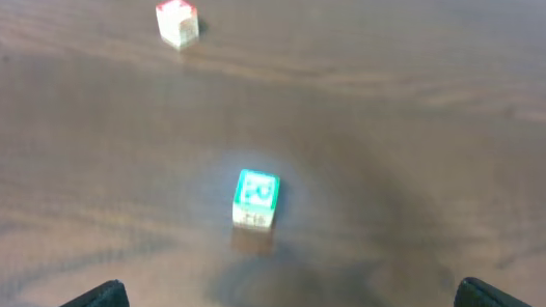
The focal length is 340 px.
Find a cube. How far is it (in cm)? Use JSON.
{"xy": [257, 190], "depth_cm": 24.7}
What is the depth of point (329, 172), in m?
0.300
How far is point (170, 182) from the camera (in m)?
0.274
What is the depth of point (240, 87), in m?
0.338
